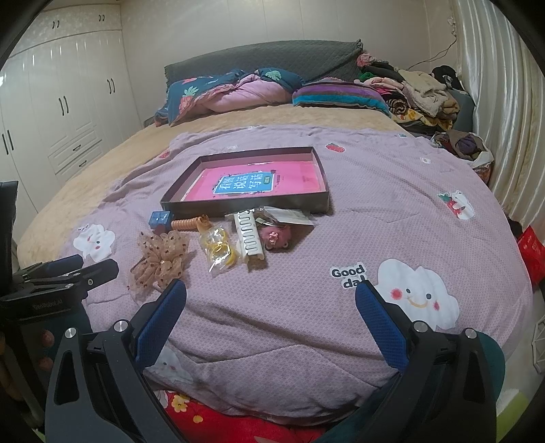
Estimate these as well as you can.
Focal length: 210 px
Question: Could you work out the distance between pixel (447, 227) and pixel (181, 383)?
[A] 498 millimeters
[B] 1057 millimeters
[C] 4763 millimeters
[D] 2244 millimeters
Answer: [A] 498 millimeters

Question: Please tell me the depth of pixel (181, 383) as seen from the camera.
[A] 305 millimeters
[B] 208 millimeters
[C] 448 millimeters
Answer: [B] 208 millimeters

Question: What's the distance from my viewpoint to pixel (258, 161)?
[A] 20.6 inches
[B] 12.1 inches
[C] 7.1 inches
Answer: [A] 20.6 inches

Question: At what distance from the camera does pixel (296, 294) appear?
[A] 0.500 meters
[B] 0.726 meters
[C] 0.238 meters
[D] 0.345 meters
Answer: [C] 0.238 meters

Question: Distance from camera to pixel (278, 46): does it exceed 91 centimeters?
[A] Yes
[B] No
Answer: [A] Yes

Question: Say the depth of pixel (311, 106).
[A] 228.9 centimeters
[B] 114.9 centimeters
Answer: [B] 114.9 centimeters

